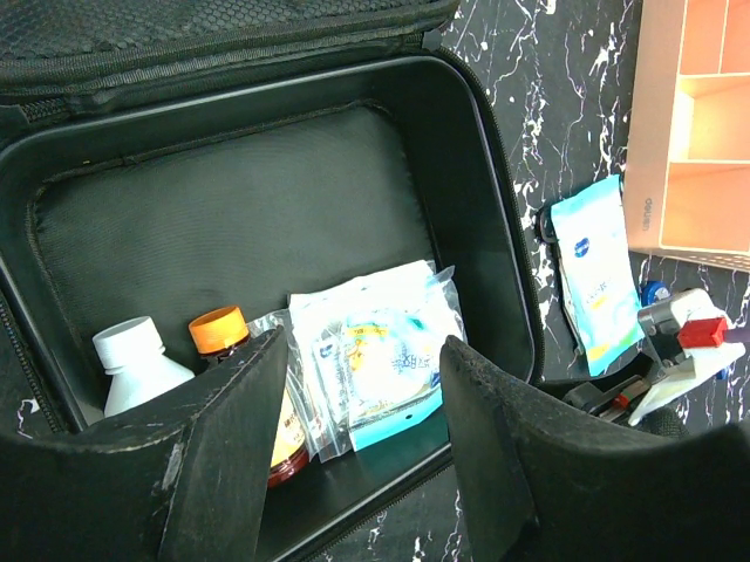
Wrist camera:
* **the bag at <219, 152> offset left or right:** left by 9 centimetres
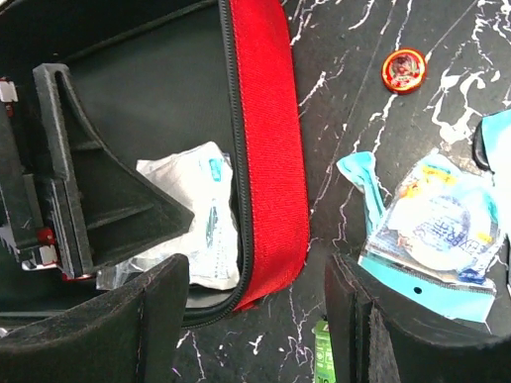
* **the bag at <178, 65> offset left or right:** left by 6 centimetres
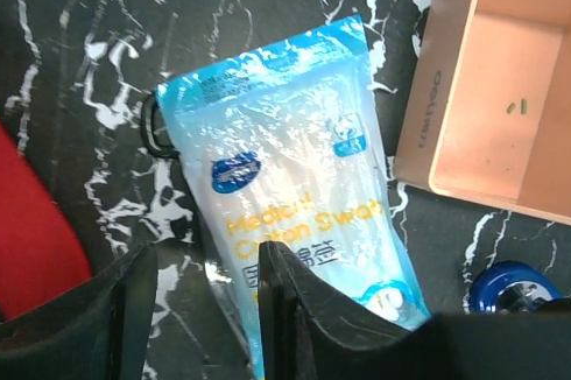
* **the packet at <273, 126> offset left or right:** right by 3 centimetres
